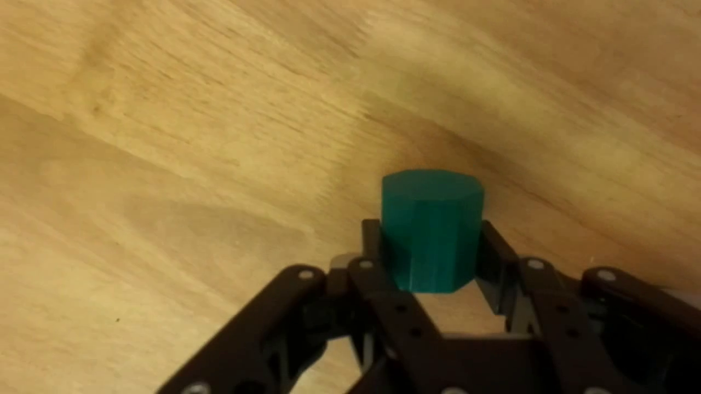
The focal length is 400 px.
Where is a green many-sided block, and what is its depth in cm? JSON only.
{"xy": [432, 235], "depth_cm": 14.3}
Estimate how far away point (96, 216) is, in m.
0.214
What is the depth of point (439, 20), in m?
0.163
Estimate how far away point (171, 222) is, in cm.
21.0
